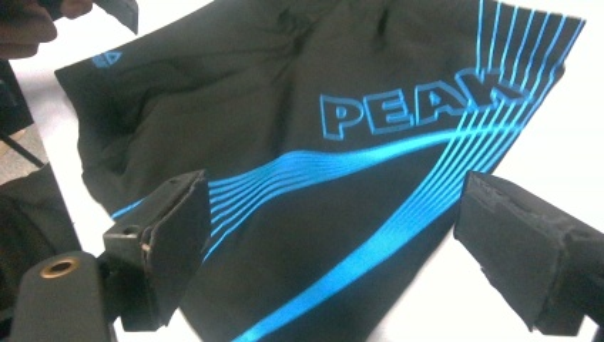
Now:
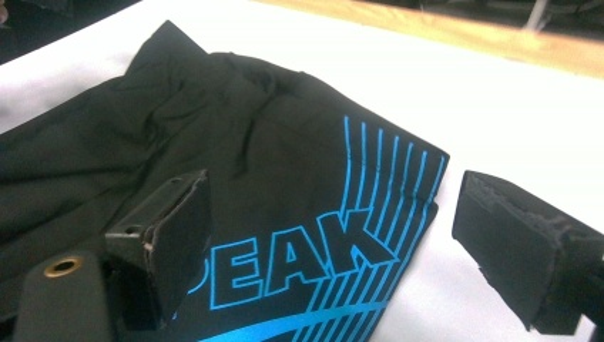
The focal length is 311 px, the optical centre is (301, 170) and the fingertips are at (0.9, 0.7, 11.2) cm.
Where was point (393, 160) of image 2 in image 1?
[526, 31]
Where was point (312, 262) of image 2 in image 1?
[455, 102]
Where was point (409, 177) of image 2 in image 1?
[542, 43]
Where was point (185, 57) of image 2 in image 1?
out of view
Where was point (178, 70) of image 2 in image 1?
out of view
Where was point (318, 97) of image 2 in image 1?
out of view
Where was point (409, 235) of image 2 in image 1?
[540, 88]
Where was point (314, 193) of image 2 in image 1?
[449, 59]
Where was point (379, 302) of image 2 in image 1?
[518, 126]
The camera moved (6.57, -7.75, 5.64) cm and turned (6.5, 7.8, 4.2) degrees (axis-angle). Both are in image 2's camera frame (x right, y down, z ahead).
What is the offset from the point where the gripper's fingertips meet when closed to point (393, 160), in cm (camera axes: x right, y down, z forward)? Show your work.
In image 1: (526, 31)
Lens distortion: small
Without the rotation = (526, 31) rotated by (-6.5, -7.8, -4.2) degrees = (451, 68)
Parallax in y = 68 - 160 = -92 px
Pixels from centre = 68 - 170 = -102 px
Depth = (focal length * move down - pixels from centre * move ahead) / parallax = (311 * (-7.75) - (-102) * 5.64) / (-92) = (-2410.25 - (-575.28)) / (-92) = -1834.97 / (-92) = 19.9 cm
Right of the camera = (x - centre x) * depth / focal length = (393 - 301) * 19.9 / 311 = 5.9 cm
Down from the camera = (y - centre y) * depth / focal length = (160 - 170) * 19.9 / 311 = -0.6 cm
Offset = (right, down, depth) - fingertips = (5.9, -0.6, 19.9) - (0.9, 0.7, 11.2) = (5.0, -1.3, 8.7) cm
Would the fingertips close on that exact spot? no
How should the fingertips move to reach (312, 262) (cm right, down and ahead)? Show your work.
In image 1: (455, 102)
Lens distortion: small
Without the rotation = (455, 102) rotated by (-6.5, -7.8, -4.2) degrees = (399, 132)
Parallax in y = 132 - 262 = -130 px
Pixels from centre = 132 - 170 = -38 px
Depth = (focal length * move down - pixels from centre * move ahead) / parallax = (311 * (-7.75) - (-38) * 5.64) / (-130) = (-2410.25 - (-214.32)) / (-130) = -2195.93 / (-130) = 16.9 cm
Right of the camera = (x - centre x) * depth / focal length = (312 - 301) * 16.9 / 311 = 0.6 cm
Down from the camera = (y - centre y) * depth / focal length = (262 - 170) * 16.9 / 311 = 5.0 cm
Offset = (right, down, depth) - fingertips = (0.6, 5.0, 16.9) - (0.9, 0.7, 11.2) = (-0.3, 4.3, 5.7) cm
Would the fingertips close on that exact spot? no
